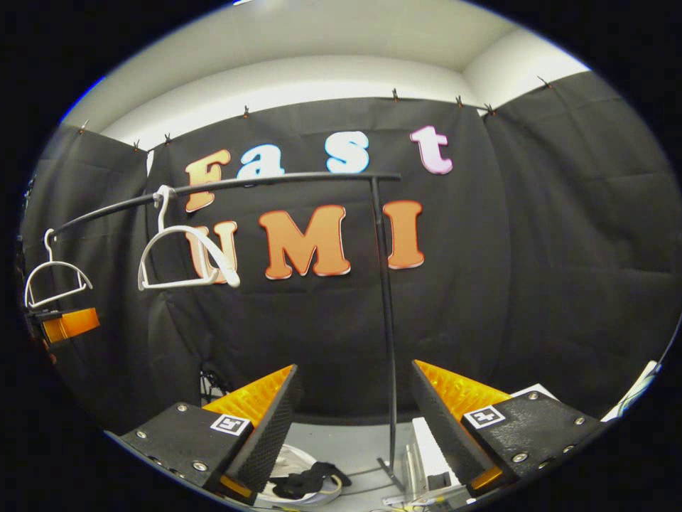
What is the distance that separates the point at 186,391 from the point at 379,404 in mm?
1164

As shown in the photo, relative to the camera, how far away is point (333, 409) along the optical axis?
1064 mm

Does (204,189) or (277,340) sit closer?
(204,189)

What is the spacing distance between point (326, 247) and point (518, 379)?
163.0 centimetres

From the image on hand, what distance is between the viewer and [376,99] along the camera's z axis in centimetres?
97.0

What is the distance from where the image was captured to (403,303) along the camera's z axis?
1020mm

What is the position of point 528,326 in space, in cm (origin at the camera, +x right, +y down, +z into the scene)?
(108.8, 45.9, 92.0)

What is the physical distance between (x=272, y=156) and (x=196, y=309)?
3.337 ft

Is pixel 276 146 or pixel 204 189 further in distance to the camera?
pixel 276 146

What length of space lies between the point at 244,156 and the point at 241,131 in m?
0.200

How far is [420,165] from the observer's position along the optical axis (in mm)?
982

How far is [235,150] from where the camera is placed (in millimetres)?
1007

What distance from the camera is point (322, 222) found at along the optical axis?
100.1cm

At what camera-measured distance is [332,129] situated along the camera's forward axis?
0.984 meters

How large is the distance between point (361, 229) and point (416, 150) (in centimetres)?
54.3

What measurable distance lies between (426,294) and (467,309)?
0.268 metres

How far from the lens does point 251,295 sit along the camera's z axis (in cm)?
103.6

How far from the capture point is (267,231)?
101.0 cm

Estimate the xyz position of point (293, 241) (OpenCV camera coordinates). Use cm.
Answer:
(-21.7, -7.5, 101.0)

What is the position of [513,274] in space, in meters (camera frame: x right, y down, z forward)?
(0.957, 0.112, 0.991)
